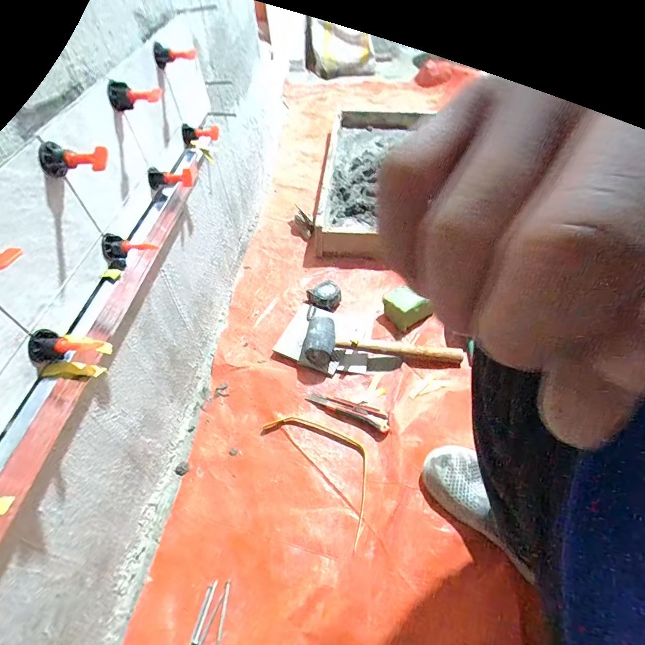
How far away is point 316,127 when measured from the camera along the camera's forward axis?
1.42 meters

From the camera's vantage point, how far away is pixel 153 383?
0.61 m

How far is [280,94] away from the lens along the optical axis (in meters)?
1.71

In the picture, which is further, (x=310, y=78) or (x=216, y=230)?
(x=310, y=78)

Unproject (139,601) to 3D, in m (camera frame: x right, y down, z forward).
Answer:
(-0.270, 0.412, 0.546)

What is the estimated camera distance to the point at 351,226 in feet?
3.48

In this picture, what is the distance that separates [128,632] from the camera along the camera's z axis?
52.3 cm

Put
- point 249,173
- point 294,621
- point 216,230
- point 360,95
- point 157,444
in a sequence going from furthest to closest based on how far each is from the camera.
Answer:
point 360,95 → point 249,173 → point 216,230 → point 157,444 → point 294,621

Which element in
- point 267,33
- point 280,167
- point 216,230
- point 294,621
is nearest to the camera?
point 294,621

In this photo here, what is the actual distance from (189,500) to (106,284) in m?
0.40

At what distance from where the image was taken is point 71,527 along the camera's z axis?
0.45 metres

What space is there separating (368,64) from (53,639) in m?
2.09

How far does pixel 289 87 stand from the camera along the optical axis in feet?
5.69

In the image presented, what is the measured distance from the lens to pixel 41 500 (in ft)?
1.30

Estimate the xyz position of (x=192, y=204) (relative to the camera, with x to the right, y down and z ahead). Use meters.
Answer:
(-0.252, -0.230, 0.717)

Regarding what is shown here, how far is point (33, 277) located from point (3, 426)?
13.7 centimetres

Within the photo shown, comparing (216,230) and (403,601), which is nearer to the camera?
(403,601)

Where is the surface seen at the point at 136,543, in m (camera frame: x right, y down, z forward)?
(-0.290, 0.344, 0.576)

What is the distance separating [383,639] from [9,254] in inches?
24.57

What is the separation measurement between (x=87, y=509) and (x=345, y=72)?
1.89 meters

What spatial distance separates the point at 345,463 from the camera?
66.3 cm

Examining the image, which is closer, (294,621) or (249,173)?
(294,621)

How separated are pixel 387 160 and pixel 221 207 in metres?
0.60
